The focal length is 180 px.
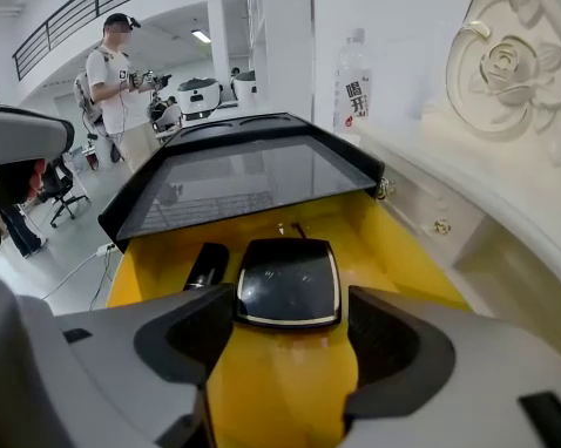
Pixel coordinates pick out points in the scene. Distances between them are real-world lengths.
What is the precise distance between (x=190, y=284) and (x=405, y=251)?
14.8 centimetres

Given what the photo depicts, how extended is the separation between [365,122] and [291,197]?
153 millimetres

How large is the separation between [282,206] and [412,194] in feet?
0.389

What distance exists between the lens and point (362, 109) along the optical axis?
0.759ft

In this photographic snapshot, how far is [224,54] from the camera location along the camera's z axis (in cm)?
184.2

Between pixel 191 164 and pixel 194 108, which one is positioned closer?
pixel 191 164

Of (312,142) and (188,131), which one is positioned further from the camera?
(188,131)

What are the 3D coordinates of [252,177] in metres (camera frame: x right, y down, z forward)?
(-0.024, -0.039, 0.145)

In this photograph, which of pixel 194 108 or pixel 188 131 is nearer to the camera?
pixel 188 131

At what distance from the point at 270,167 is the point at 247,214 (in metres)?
0.066

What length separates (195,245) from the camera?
15.6 cm

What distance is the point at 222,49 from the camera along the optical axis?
1.794 m

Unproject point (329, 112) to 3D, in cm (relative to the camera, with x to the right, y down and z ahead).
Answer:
(22.8, -52.4, 71.2)

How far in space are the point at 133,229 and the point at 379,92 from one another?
584 millimetres

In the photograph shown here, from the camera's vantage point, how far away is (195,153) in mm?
199

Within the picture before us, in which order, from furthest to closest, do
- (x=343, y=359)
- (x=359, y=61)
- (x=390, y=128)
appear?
(x=359, y=61), (x=390, y=128), (x=343, y=359)

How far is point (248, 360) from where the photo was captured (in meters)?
0.097

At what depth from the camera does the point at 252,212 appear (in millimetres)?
112

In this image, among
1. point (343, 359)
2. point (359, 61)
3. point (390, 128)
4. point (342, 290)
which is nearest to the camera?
point (343, 359)

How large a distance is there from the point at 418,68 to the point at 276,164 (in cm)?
39.5

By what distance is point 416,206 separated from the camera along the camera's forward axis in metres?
0.133

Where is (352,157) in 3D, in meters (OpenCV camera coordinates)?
(0.065, -0.059, 0.144)

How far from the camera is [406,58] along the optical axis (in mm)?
235
